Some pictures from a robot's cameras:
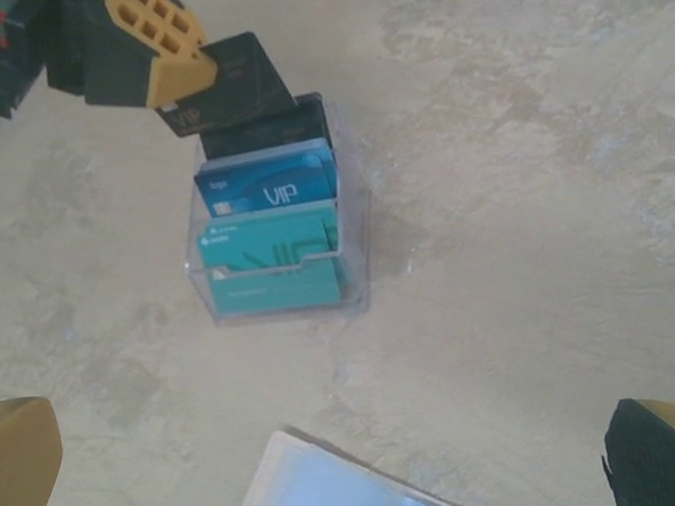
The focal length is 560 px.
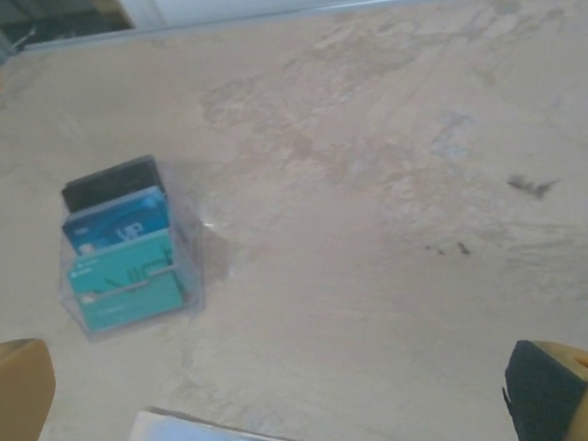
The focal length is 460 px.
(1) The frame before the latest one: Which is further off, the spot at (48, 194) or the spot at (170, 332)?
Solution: Looks like the spot at (48, 194).
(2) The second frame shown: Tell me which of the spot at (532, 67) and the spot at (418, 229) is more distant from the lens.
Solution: The spot at (532, 67) is the farther one.
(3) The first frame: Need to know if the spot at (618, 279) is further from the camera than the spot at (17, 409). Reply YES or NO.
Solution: YES
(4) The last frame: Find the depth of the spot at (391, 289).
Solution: The camera is 34.1 centimeters from the spot at (391, 289).
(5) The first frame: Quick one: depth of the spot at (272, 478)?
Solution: 30.6 centimeters from the camera.
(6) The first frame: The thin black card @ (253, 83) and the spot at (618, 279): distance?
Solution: About 22.5 centimeters, straight-line.
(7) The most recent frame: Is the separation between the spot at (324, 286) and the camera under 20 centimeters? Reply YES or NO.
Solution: NO
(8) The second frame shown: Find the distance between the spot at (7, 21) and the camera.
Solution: About 283.1 centimeters from the camera.
